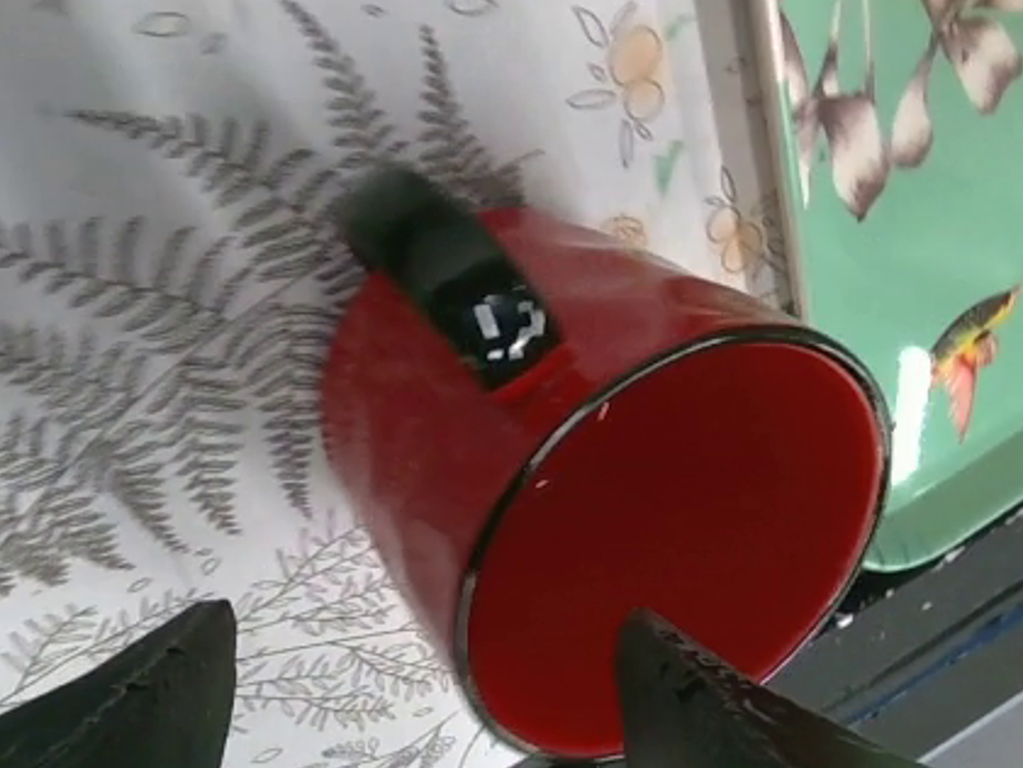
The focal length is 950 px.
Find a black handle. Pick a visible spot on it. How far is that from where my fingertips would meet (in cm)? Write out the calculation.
Where the fingertips would meet: pixel (419, 622), depth ≈ 14.9 cm
Black handle: pixel (410, 232), depth ≈ 13.0 cm
Forward = object depth − fingertip depth = 13.0 − 14.9 = -1.9 cm
Right of the fingertips ≈ -0.1 cm
Down from the fingertips ≈ -5.6 cm
Total distance = √(forward² + right² + down²) = √((-1.9)² + (-0.1)² + (-5.6)²) = 5.9 cm
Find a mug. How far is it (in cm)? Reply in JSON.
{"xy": [578, 393], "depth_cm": 13.4}
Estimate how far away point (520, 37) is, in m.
0.192
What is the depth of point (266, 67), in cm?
17.6
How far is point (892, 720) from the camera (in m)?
0.398
